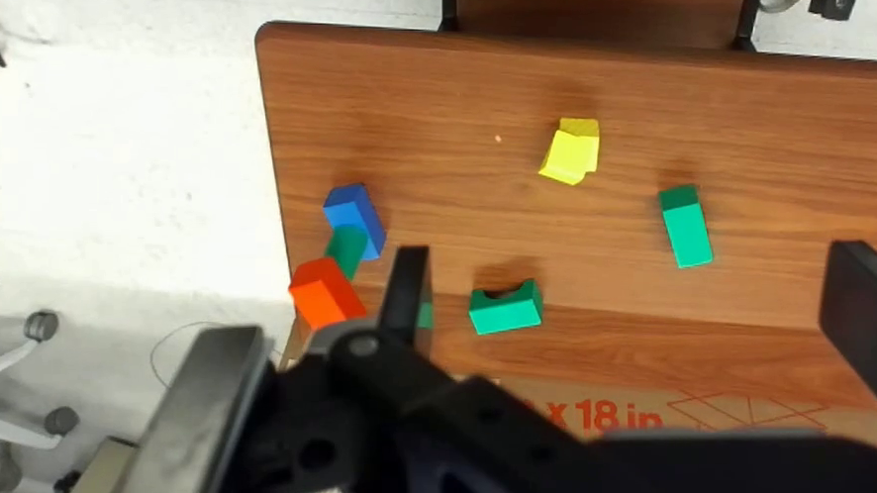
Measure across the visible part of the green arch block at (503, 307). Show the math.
Real span ≈ 6.8 cm
Edges: (468, 315), (543, 300)
Span in the image = √((543 - 468)² + (315 - 300)²) = 76 px
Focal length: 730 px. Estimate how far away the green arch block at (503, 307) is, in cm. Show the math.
Depth = focal length × real span / span in the image = 730 × 6.8 / 76 = 65.3 cm
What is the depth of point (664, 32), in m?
1.181
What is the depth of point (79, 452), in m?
2.080
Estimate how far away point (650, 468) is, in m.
0.091
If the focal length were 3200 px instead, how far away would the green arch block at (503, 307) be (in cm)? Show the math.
Depth = focal length × real span / span in the image = 3200 × 6.8 / 76 = 286.3 cm
